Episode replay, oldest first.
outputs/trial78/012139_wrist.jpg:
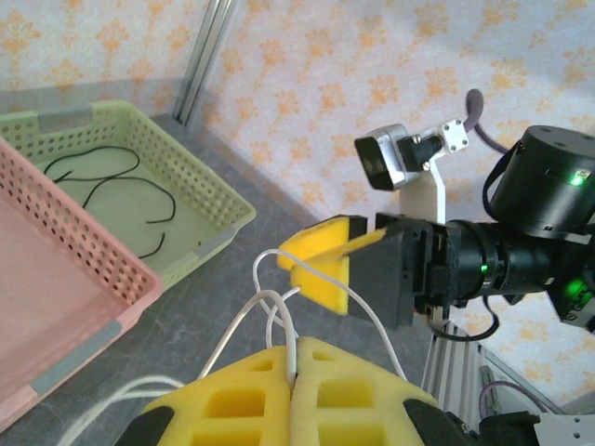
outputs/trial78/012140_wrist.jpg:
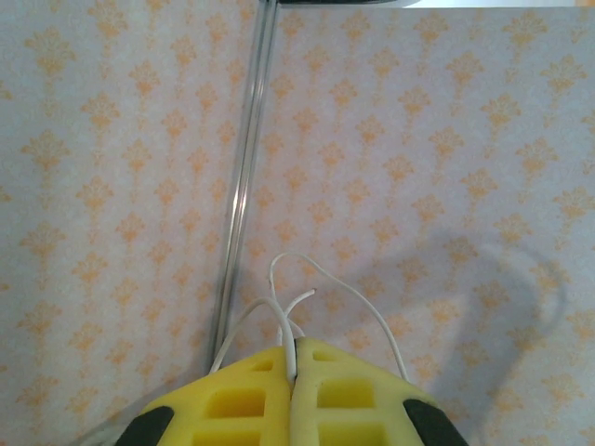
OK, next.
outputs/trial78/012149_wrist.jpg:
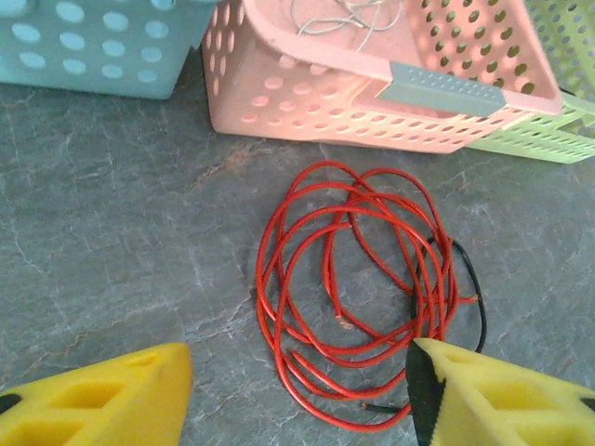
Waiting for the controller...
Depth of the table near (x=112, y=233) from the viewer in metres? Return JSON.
{"answer_m": 0.164}
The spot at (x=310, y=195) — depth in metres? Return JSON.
{"answer_m": 0.221}
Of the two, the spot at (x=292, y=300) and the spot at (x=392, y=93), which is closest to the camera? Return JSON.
{"answer": "spot at (x=392, y=93)"}
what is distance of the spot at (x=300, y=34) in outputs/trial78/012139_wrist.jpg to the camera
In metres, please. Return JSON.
{"answer_m": 0.652}
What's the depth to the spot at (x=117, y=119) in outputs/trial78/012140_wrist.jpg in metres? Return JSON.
{"answer_m": 0.553}
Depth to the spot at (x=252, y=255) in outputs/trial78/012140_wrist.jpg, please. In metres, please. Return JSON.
{"answer_m": 0.875}
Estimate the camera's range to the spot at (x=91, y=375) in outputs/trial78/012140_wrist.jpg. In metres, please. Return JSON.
{"answer_m": 0.640}
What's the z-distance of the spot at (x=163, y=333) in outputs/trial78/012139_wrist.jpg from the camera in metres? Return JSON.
{"answer_m": 0.441}
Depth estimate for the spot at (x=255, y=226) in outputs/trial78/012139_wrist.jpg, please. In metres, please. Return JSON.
{"answer_m": 0.660}
